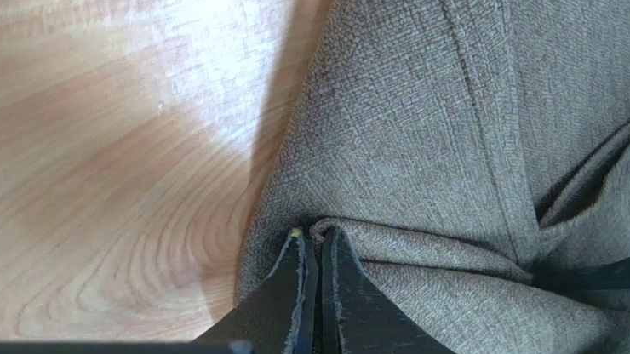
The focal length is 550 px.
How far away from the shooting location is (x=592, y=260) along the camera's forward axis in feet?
0.697

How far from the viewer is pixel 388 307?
3.61 inches

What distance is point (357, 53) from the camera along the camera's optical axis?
0.433 feet

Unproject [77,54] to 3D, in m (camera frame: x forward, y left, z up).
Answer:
(0.108, 0.046, 0.024)

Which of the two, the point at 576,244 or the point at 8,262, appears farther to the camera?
the point at 576,244

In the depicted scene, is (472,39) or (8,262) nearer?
(8,262)

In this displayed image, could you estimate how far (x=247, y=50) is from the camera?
12.5 cm

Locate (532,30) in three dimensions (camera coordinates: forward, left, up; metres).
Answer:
(0.162, -0.064, 0.044)

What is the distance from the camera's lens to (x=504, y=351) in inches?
6.86

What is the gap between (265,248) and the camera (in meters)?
0.145

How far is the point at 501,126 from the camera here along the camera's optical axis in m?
0.159

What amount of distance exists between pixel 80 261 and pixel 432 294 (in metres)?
0.096

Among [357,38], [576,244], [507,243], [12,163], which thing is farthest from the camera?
[576,244]

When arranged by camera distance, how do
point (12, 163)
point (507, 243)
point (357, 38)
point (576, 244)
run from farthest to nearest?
point (576, 244), point (507, 243), point (357, 38), point (12, 163)

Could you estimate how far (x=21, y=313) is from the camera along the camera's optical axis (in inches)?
4.89

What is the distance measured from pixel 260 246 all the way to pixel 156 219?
28 mm

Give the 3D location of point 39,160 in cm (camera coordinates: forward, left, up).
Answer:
(11.3, 5.6, 0.3)

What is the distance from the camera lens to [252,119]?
132 millimetres

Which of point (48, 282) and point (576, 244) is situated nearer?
point (48, 282)

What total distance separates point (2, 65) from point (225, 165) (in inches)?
2.02

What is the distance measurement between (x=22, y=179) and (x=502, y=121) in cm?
12.4

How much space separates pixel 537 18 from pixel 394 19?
5.6 cm

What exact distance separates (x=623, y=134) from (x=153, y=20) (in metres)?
0.174
